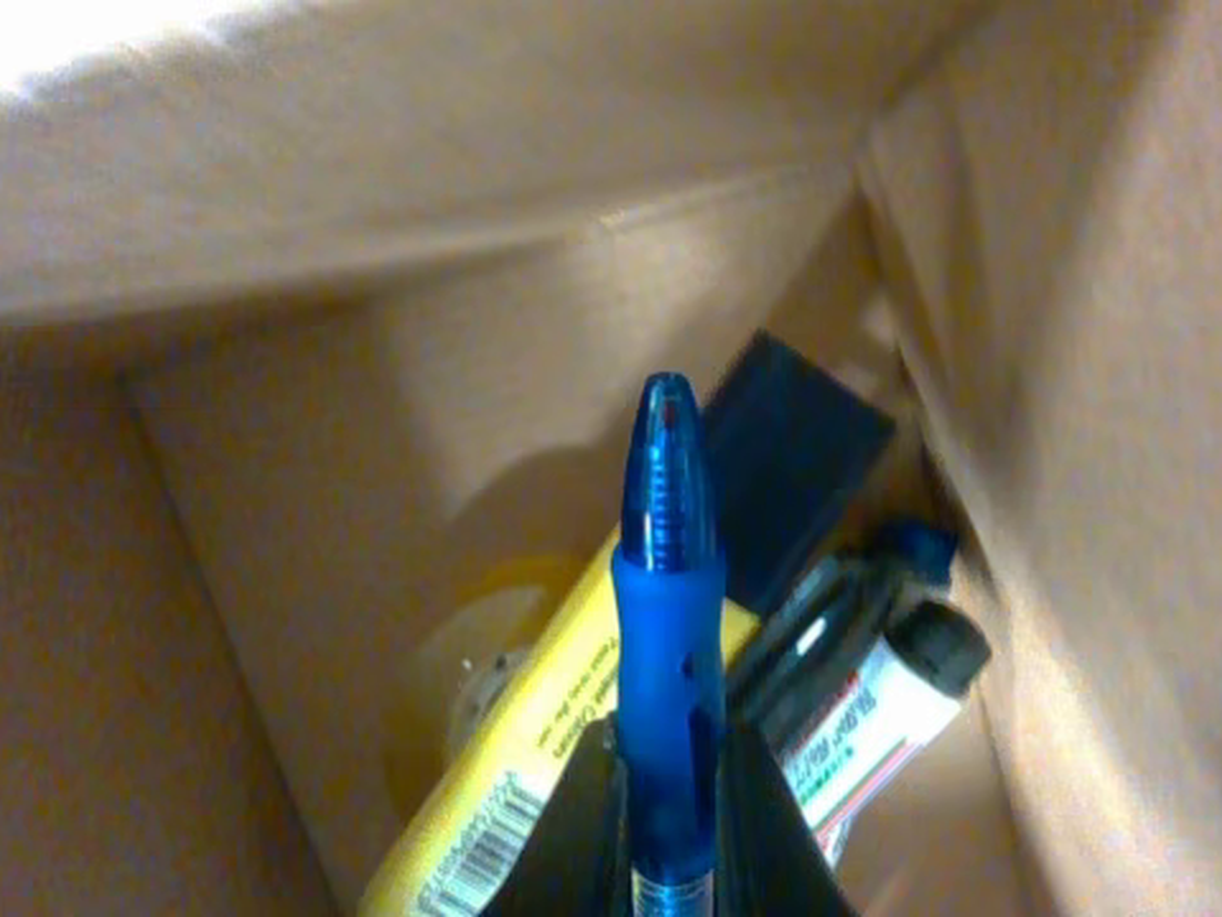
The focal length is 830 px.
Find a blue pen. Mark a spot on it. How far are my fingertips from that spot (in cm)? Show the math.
Where the fingertips would meet: pixel (675, 759), depth ≈ 9.5 cm
Blue pen: pixel (665, 559), depth ≈ 8.3 cm
Forward = object depth - fingertip depth = 8.3 - 9.5 = -1.2 cm
Right of the fingertips ≈ -0.1 cm
Down from the fingertips ≈ -2.4 cm
Total distance = sqrt(forward^2 + right^2 + down^2) = sqrt((-1.2)^2 + (-0.1)^2 + (-2.4)^2) = 2.7 cm
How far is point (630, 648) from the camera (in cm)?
8.5
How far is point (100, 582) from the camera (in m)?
0.124
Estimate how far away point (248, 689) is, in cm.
15.0
